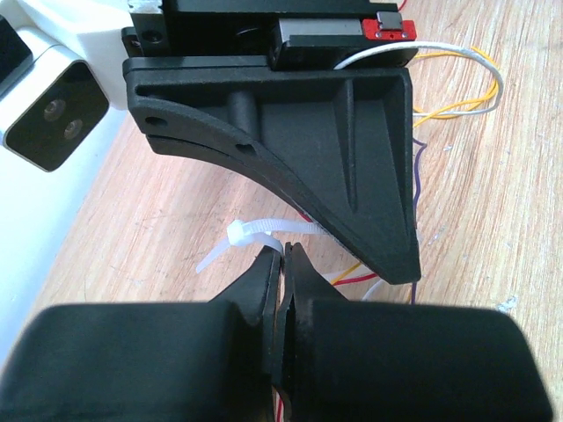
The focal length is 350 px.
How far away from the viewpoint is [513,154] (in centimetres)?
19.0

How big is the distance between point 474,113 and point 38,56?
8.76 inches

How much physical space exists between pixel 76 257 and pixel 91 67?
1.525 feet

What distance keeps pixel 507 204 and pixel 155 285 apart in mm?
314

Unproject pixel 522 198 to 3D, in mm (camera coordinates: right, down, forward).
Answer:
(126, -7, 178)

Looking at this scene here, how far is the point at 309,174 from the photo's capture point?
0.13 meters

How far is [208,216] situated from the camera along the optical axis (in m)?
0.34

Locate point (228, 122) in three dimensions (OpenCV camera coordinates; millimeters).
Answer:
(-19, -32, 123)

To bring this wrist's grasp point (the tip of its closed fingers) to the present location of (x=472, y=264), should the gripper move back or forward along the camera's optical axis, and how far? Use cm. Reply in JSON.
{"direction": "forward", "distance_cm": 3.0}

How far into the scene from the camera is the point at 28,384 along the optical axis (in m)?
0.03

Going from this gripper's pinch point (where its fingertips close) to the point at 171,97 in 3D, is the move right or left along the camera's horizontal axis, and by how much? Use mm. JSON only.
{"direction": "left", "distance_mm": 31}

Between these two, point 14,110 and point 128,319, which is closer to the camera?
point 128,319

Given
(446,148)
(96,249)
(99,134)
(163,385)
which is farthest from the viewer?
(99,134)

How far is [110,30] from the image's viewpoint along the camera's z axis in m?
0.11

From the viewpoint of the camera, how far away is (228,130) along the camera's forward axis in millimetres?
116

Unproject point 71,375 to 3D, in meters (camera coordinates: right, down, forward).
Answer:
(-0.019, 0.015, 0.030)

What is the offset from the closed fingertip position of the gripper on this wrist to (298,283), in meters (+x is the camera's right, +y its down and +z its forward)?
(0.011, 0.002, -0.056)

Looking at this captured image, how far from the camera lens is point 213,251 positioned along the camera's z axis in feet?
1.00

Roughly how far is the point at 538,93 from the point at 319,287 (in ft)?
0.63

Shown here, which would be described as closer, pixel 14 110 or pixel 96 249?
pixel 14 110

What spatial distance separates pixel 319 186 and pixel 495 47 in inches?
7.23

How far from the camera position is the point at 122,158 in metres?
0.55

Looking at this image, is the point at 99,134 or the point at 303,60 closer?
the point at 303,60

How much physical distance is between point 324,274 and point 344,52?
0.15m

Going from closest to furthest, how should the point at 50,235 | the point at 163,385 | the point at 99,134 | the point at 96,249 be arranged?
the point at 163,385
the point at 96,249
the point at 50,235
the point at 99,134

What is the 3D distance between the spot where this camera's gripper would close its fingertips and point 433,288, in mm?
99

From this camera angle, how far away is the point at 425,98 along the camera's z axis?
24.0 cm
